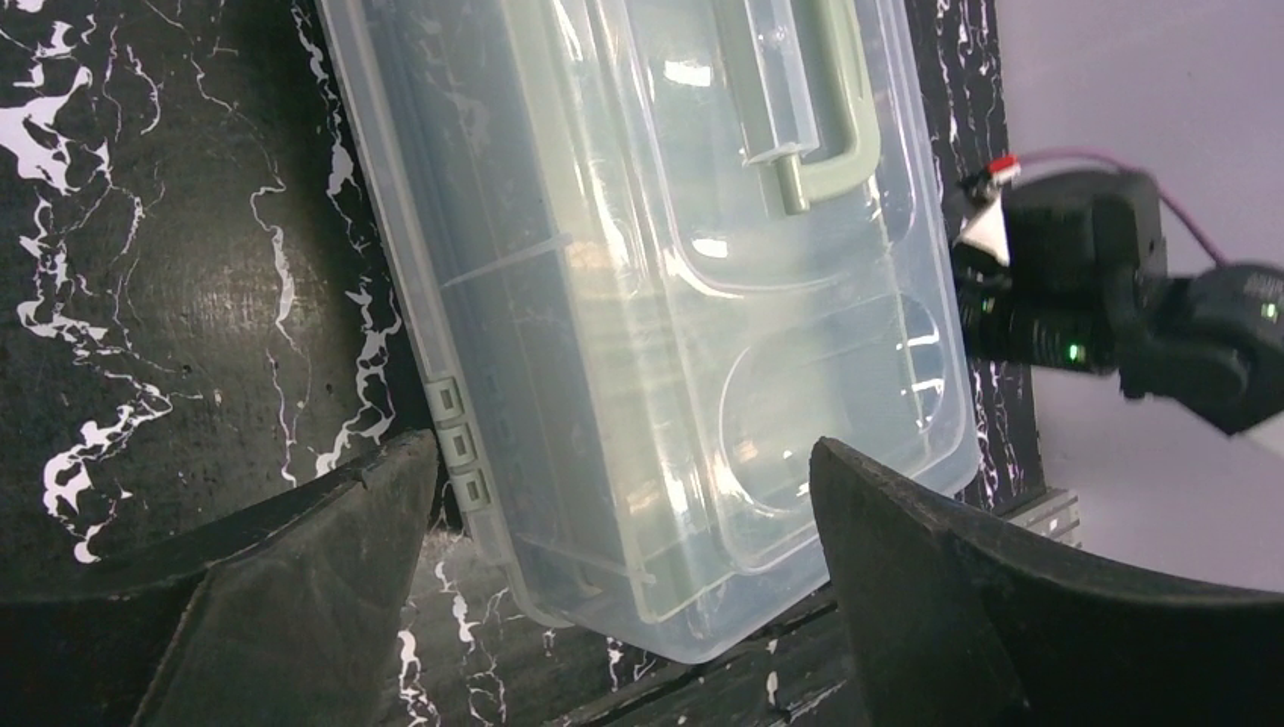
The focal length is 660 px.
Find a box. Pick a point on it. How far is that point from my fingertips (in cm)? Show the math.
Where the fingertips would meet: at (619, 448), depth: about 14.9 cm
Box: at (648, 159), depth: about 20.2 cm
Ahead = object depth - fingertip depth = 20.2 - 14.9 = 5.3 cm
Right of the fingertips: about 0.8 cm
Down from the fingertips: about -8.2 cm
Distance = sqrt(ahead^2 + right^2 + down^2) = sqrt(5.3^2 + 0.8^2 + (-8.2)^2) = 9.8 cm
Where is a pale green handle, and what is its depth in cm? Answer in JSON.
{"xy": [822, 180], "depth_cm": 24.5}
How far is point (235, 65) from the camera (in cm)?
32.5
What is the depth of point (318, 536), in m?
0.093
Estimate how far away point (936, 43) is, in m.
0.664
